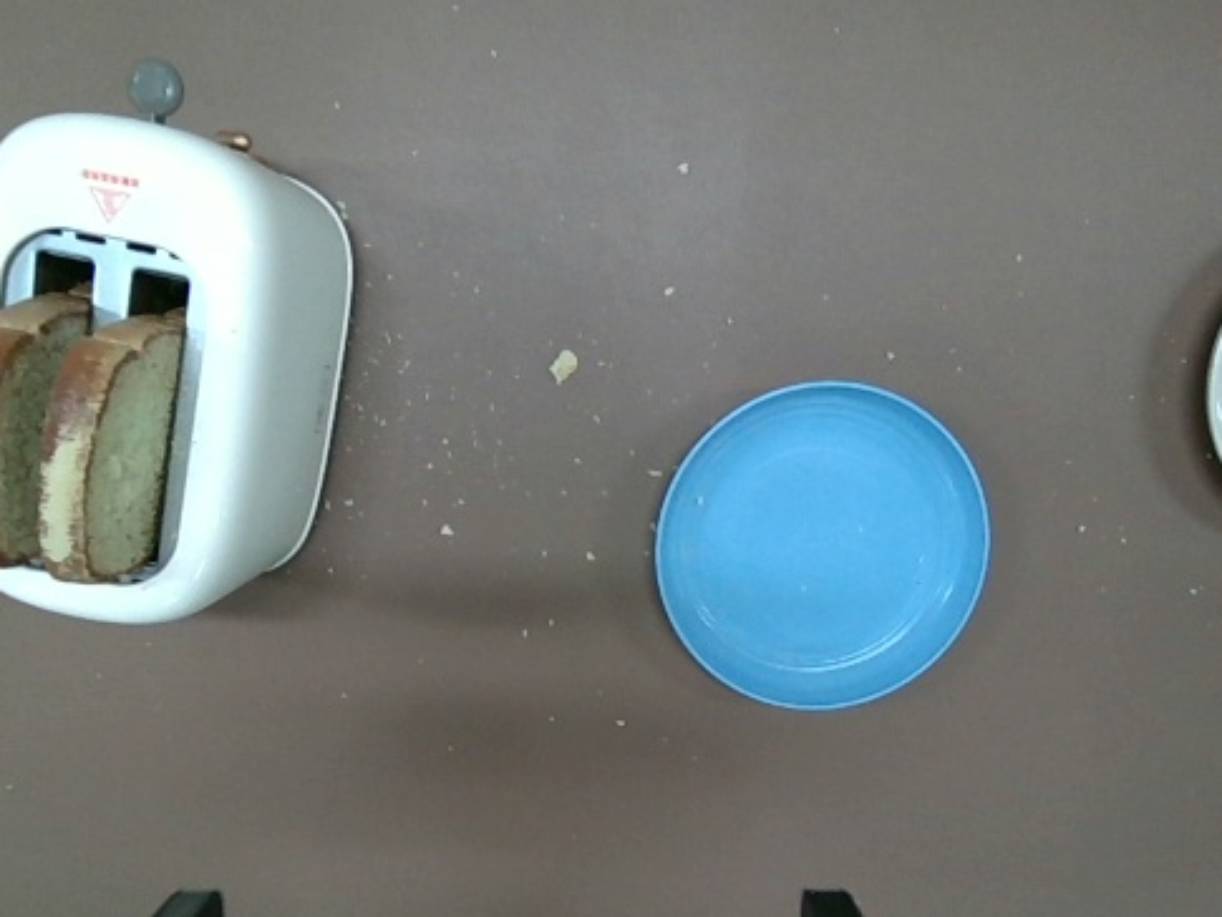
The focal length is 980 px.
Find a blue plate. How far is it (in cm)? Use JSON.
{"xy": [825, 520], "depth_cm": 59.3}
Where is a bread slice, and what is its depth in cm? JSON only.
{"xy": [107, 432], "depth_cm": 37.2}
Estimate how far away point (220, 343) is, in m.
0.419
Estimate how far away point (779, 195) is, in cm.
56.1
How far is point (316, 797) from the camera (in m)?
0.633
